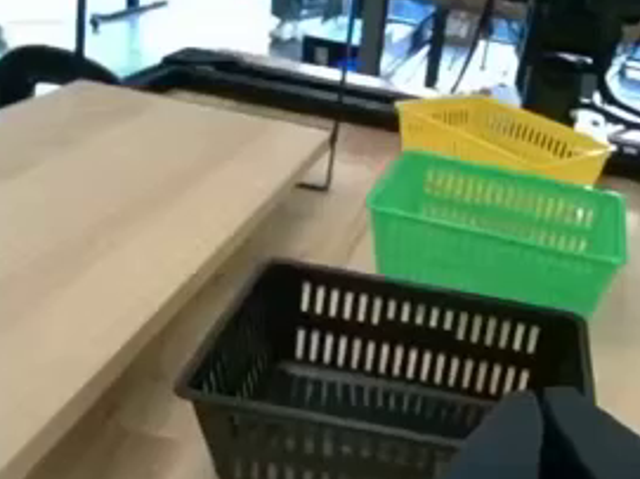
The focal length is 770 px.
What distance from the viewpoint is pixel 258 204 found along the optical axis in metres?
0.459

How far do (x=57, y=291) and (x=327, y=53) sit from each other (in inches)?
104.74

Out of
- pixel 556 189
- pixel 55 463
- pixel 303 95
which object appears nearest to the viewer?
pixel 55 463

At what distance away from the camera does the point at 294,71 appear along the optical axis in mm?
853

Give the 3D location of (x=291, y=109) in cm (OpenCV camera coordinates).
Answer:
(-2.4, -12.8, 78.6)

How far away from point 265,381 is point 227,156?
19.9cm

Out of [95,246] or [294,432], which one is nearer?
[294,432]

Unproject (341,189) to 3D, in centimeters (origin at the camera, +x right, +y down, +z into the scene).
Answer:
(1.8, -3.8, 60.1)

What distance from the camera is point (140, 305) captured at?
0.348m

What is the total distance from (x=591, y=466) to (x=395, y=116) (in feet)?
2.297

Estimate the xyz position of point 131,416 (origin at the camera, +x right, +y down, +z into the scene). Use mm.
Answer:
(-80, 77, 346)

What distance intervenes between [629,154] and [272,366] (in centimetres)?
48.1

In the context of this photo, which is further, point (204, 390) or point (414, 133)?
point (414, 133)

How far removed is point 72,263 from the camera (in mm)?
377

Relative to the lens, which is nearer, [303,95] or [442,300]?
[442,300]

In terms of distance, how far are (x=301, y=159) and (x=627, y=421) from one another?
11.13 inches

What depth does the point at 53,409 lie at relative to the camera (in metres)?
0.281

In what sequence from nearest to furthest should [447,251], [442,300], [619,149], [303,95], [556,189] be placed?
[442,300] → [447,251] → [556,189] → [619,149] → [303,95]

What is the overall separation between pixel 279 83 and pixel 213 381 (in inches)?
21.21

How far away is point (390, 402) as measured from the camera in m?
0.363

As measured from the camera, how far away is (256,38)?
4436mm

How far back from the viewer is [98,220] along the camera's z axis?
41.9 cm

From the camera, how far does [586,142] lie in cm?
61.4
